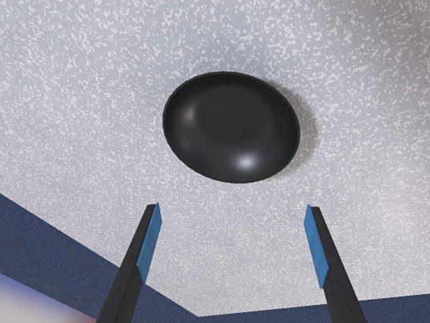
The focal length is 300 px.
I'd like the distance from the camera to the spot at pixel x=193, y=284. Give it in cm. Approx. 81.4 centimeters
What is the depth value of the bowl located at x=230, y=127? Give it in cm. Approx. 41.8 centimeters
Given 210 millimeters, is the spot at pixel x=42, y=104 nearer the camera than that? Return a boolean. False
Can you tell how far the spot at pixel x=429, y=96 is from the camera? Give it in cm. Approx. 33.6 centimeters
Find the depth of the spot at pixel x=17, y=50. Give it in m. Approx. 0.405 meters
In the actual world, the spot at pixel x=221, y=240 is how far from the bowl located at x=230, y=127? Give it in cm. Approx. 30.7 centimeters
